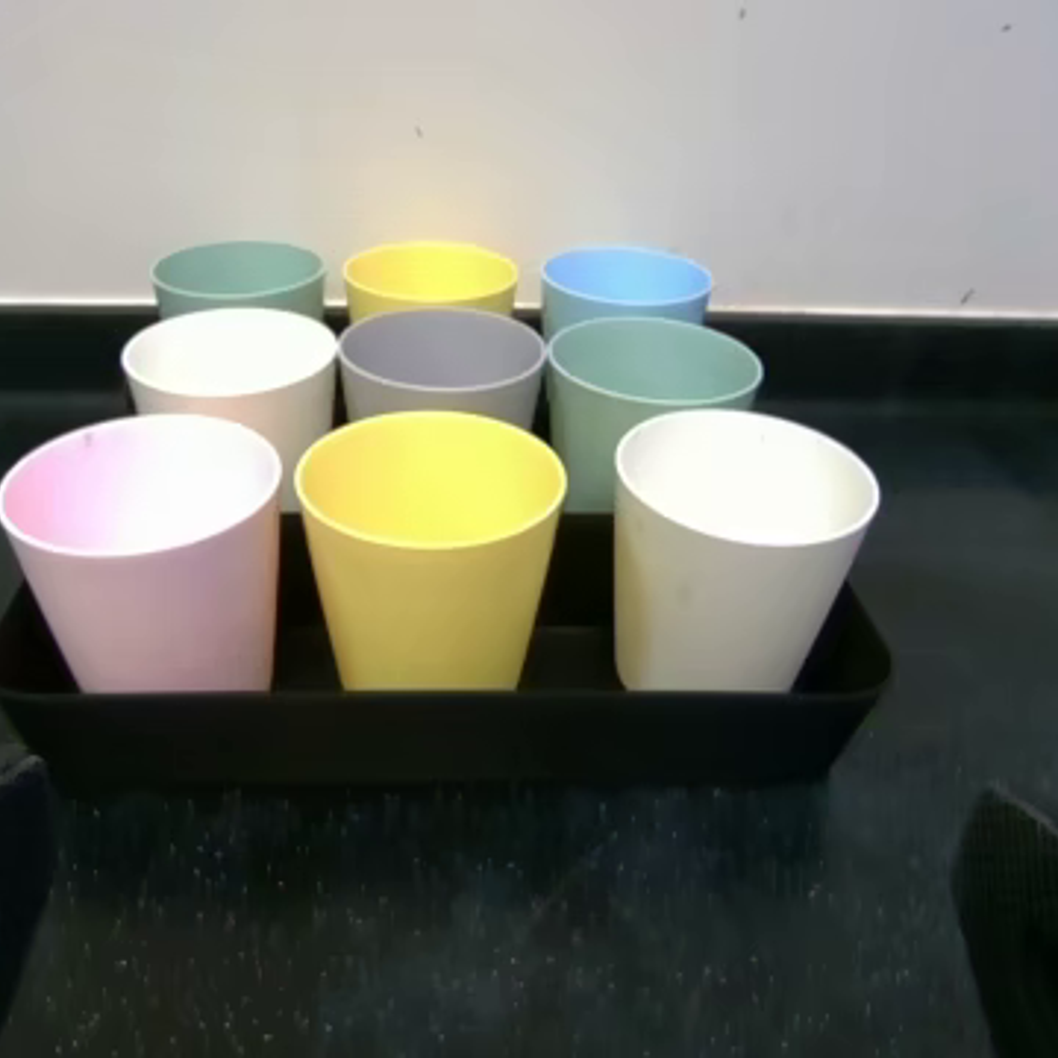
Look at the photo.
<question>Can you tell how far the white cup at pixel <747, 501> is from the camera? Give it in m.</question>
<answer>0.29 metres</answer>
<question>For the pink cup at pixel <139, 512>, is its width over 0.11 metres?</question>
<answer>no</answer>
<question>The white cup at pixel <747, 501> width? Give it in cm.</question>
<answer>6 centimetres</answer>
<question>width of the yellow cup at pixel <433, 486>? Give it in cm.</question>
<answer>6 centimetres</answer>
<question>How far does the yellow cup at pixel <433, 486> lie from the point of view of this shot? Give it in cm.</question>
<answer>29 centimetres</answer>
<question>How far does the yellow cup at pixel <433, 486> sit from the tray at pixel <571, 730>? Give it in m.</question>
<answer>0.08 metres</answer>
